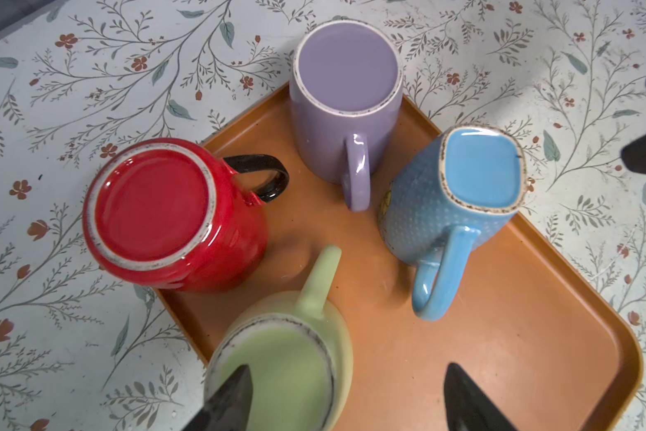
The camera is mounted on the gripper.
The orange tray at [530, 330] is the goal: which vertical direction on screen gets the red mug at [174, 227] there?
down
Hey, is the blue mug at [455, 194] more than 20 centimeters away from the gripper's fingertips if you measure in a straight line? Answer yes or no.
No
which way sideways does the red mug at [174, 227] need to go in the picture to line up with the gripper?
right
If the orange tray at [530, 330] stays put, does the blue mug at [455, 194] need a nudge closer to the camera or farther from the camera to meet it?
farther
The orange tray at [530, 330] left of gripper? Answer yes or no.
No
